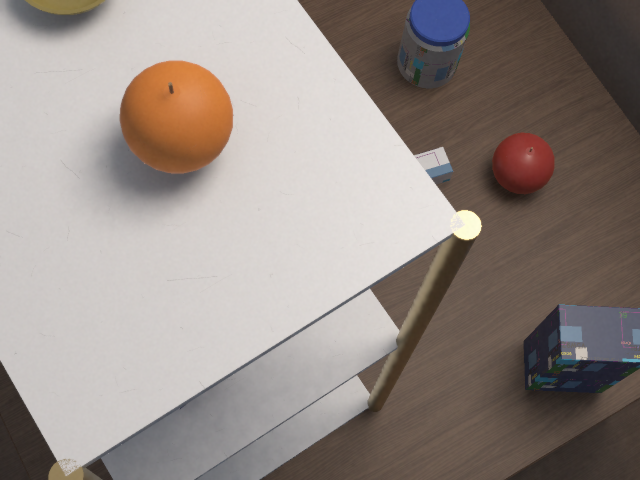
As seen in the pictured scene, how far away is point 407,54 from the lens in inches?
53.09

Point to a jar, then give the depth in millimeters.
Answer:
(433, 41), 1289 millimeters

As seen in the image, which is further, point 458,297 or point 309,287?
point 458,297

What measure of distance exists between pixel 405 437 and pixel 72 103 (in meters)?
0.711

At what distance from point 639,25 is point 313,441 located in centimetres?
71.5

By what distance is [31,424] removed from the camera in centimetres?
121.8

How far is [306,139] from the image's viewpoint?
2.195 ft

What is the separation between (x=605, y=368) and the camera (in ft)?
3.717

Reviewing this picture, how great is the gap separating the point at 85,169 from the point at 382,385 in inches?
21.27

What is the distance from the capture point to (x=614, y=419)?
7.049 ft

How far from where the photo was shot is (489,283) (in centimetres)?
130.7

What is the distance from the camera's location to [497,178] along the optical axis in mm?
1323

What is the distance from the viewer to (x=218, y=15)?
699 millimetres

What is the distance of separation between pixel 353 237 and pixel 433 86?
78.9 centimetres

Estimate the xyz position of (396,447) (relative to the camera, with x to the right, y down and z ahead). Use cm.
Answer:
(9.5, 25.8, 122.7)

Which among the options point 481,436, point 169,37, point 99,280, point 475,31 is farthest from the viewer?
point 475,31

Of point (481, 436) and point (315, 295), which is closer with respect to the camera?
point (315, 295)

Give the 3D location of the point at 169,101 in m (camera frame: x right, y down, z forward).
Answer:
(-0.092, -0.084, 0.600)
